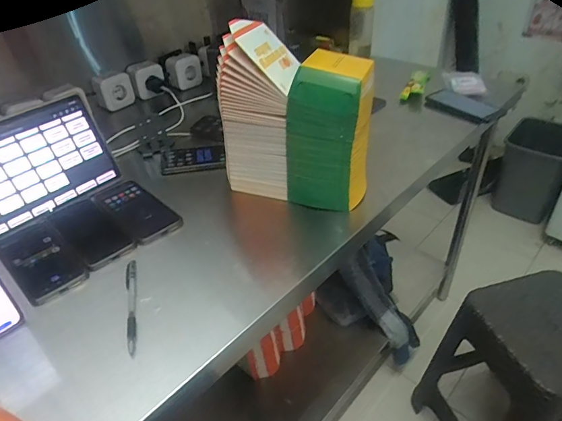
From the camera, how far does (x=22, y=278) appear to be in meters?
0.580

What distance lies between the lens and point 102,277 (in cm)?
58.3

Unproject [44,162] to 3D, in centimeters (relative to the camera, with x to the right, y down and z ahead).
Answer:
(-38.9, -7.8, 69.0)

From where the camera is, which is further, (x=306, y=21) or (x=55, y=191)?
(x=306, y=21)

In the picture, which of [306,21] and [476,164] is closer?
[476,164]

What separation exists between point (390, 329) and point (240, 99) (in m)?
0.912

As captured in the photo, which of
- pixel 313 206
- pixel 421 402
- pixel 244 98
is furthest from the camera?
pixel 421 402

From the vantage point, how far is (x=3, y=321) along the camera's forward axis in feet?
1.676

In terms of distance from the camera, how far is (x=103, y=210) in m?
0.692

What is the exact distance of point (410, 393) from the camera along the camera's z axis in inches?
50.01

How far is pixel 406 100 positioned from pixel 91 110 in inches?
29.77

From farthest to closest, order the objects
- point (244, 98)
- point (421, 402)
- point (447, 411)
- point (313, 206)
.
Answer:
1. point (421, 402)
2. point (447, 411)
3. point (313, 206)
4. point (244, 98)

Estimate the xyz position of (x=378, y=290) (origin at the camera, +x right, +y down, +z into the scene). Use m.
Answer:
(0.300, 0.245, 1.280)

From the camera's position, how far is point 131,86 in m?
1.036

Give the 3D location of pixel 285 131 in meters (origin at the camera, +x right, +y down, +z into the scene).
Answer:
(0.007, -0.119, 0.626)

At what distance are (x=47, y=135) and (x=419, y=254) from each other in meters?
1.283

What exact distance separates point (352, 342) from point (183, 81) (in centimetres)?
89.6

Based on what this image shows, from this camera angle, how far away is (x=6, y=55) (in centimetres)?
109.9

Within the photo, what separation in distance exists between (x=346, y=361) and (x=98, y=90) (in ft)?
3.326

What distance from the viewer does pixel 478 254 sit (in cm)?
137.0

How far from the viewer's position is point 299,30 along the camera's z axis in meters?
1.279

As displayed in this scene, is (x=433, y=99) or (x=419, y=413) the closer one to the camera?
(x=433, y=99)

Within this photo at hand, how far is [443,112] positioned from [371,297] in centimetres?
59.4
